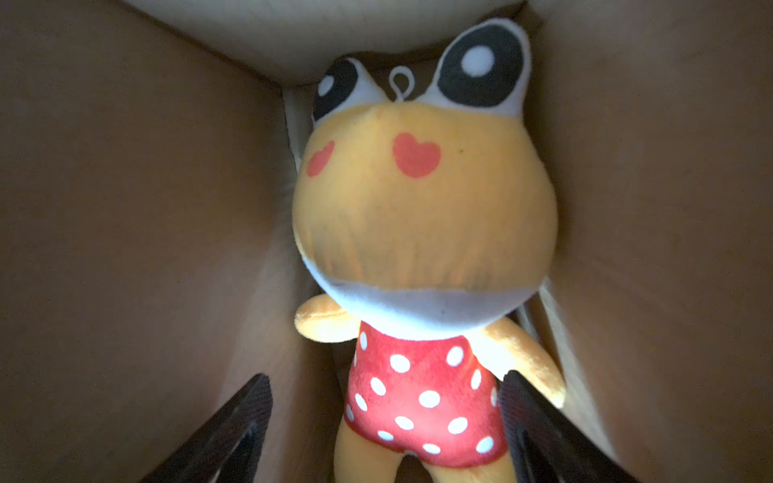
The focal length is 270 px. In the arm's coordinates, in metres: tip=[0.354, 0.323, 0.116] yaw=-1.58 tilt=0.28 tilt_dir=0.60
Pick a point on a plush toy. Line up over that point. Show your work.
Plush toy: pixel (425, 203)
Where the gripper would land: (388, 343)
Offset right in the image ≈ 0.014 m
Offset up in the image ≈ 0.060 m
Image right, in the arm's axes = (cos(yaw), sin(yaw)) = (cos(-1.58), sin(-1.58)) = (-0.009, -1.000)
Image up, in the arm's axes = (-sin(yaw), cos(yaw)) = (1.000, -0.009)
Move = offset right × image right + offset up × image up = 0.014 × (-0.009, -1.000) + 0.060 × (1.000, -0.009) = (0.060, -0.015) m
New position = tip + move = (0.354, 0.323) + (0.060, -0.015) = (0.414, 0.308) m
Length of the move = √(0.060² + (-0.015)²) = 0.062 m
Lined up already (within 0.02 m)? 0.062 ≥ 0.02, so no
